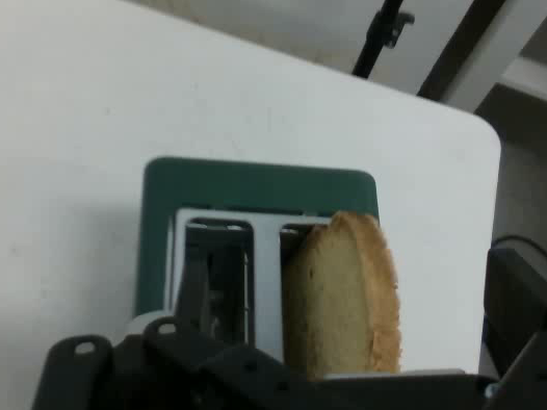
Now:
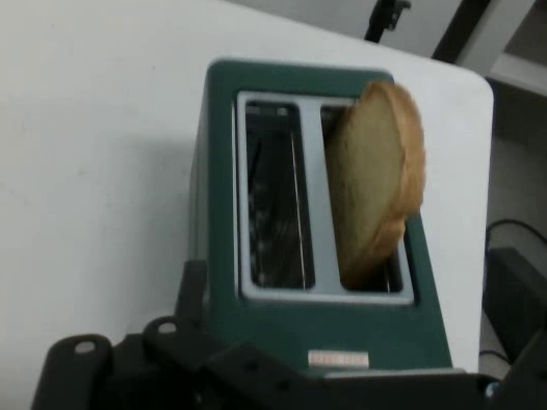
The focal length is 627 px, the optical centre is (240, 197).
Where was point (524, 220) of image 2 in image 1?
[530, 235]
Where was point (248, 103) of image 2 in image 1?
[190, 221]
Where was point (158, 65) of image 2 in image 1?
[114, 108]
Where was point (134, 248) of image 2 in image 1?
hidden
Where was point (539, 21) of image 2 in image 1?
out of view
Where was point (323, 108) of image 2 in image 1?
[285, 227]
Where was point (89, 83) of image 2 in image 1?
[31, 132]
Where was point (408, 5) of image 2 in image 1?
[411, 19]
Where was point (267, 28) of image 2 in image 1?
[244, 61]
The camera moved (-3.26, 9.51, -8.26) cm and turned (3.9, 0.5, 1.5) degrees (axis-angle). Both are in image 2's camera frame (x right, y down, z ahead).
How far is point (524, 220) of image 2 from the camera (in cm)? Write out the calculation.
Same point in image 1: (530, 235)
Lens distortion: small
With the camera's turn undone = (530, 235) rotated by (-3.9, -0.5, -1.5) degrees = (527, 270)
Shift in y = 270 − 220 = 50 px
Pixels from centre = 270 − 197 = 73 px
Depth = (focal length × move down − pixels from centre × move ahead) ÷ shift = (627 × 9.51 − 73 × (-8.26)) ÷ 50 = (5962.77 − (-602.98)) ÷ 50 = 6565.75 ÷ 50 = 131.3 cm
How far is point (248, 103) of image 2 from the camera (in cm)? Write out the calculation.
Same point in image 1: (190, 221)
Lens distortion: small
With the camera's turn undone = (190, 221) rotated by (-3.9, -0.5, -1.5) degrees = (185, 265)
Shift in y = 265 − 103 = 162 px
Pixels from centre = 265 − 197 = 68 px
Depth = (focal length × move down − pixels from centre × move ahead) ÷ shift = (627 × 9.51 − 68 × (-8.26)) ÷ 162 = (5962.77 − (-561.68)) ÷ 162 = 6524.45 ÷ 162 = 40.3 cm
